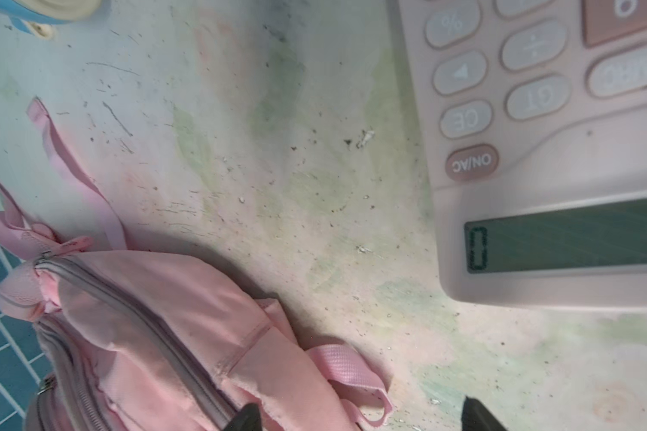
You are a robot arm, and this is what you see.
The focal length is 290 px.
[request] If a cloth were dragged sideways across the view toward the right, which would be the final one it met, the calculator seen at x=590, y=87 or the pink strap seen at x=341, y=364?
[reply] the calculator
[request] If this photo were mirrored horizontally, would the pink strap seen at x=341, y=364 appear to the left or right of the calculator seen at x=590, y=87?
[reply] right
